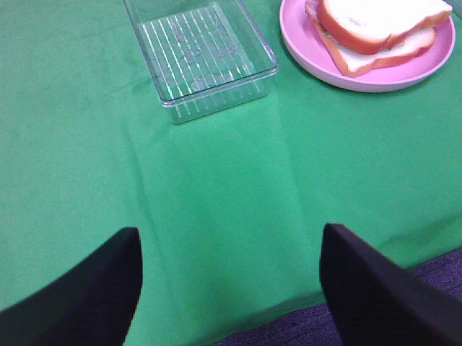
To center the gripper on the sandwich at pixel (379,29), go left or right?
right
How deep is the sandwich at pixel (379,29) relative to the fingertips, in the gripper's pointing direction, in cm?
32.9 cm
